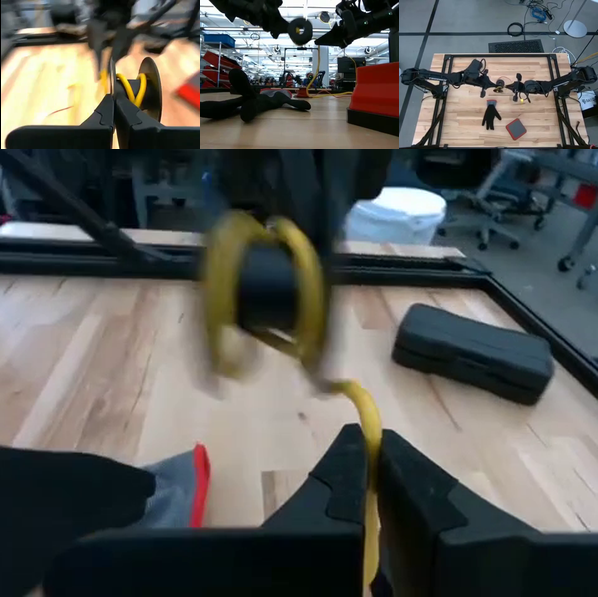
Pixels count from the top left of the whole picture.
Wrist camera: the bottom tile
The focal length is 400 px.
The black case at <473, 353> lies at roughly 16 inches from the camera.
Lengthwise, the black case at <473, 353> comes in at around 6 inches.
